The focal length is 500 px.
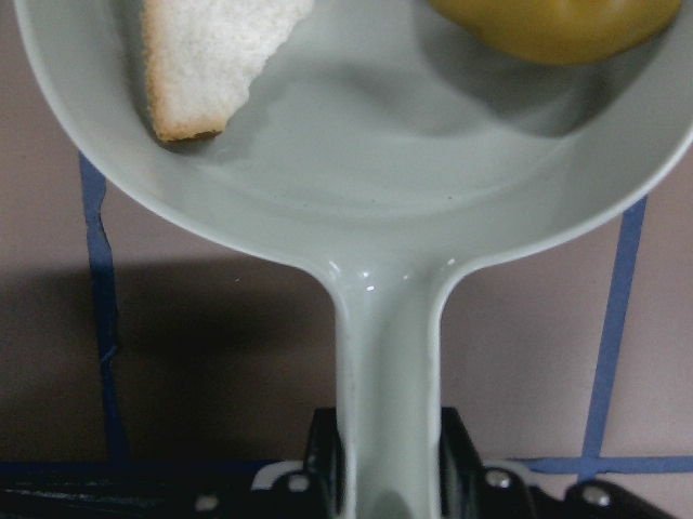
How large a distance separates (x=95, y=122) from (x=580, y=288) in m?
0.210

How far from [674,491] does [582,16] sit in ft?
0.822

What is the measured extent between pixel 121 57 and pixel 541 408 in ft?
0.781

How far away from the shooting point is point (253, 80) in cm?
18.0

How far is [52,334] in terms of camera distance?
23.1 centimetres

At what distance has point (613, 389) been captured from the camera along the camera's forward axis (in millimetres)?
250

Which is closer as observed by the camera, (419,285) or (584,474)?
(419,285)

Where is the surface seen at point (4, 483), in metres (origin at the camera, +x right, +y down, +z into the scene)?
(-0.168, 0.110, 0.243)

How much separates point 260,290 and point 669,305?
7.65 inches

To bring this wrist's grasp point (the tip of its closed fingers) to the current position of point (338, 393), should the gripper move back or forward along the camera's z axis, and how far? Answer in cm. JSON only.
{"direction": "back", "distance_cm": 2.3}

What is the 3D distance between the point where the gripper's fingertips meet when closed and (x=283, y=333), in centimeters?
9.0

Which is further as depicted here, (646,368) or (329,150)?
(646,368)

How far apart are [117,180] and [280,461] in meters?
0.173

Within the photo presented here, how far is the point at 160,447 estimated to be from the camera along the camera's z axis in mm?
247

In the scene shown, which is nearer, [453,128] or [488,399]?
[453,128]

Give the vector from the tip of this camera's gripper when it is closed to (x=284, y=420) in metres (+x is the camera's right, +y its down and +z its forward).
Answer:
(-0.043, 0.021, 0.086)

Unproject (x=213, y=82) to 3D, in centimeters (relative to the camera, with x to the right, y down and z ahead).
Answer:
(-4.6, -6.1, 17.3)

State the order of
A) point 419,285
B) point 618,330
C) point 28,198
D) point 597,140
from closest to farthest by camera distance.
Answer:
point 419,285, point 597,140, point 28,198, point 618,330

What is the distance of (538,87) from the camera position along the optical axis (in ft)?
0.617

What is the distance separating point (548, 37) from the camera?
153 mm

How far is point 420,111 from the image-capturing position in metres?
0.189

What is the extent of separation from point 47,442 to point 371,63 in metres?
0.232

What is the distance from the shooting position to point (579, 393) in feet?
0.819

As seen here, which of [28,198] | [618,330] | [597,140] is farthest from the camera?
[618,330]

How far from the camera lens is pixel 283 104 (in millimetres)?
184

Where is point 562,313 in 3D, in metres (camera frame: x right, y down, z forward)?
(0.101, 0.025, 0.239)

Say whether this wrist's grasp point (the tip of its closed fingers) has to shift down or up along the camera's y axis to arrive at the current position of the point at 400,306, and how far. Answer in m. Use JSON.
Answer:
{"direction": "up", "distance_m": 0.044}
